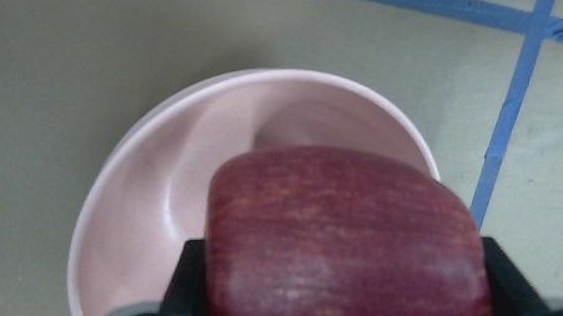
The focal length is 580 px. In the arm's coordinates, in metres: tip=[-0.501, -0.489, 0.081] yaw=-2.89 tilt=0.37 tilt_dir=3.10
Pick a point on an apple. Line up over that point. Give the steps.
Apple: pixel (350, 291)
Spot straight below the gripper: (339, 268)
Gap right in the image ~ -0.013 m
Gap up in the image ~ 0.019 m (measured parallel to the ground, though from here the point appears below the landing spot)
Image right, in the arm's axes = (cos(yaw), sin(yaw)) = (cos(-2.89), sin(-2.89)) = (-0.969, -0.249)
Image up, in the arm's axes = (-sin(yaw), cos(yaw)) = (0.249, -0.969)
Move = gap right * image right + gap up * image up = -0.013 * (-0.969, -0.249) + 0.019 * (0.249, -0.969) = (0.017, -0.015) m
Goal = tip + move = (-0.501, -0.489) + (0.017, -0.015) = (-0.484, -0.504) m
Length of the move = sqrt(0.017**2 + (-0.015)**2) = 0.023 m
Lined up already (within 0.02 m)? 0.023 >= 0.02, so no
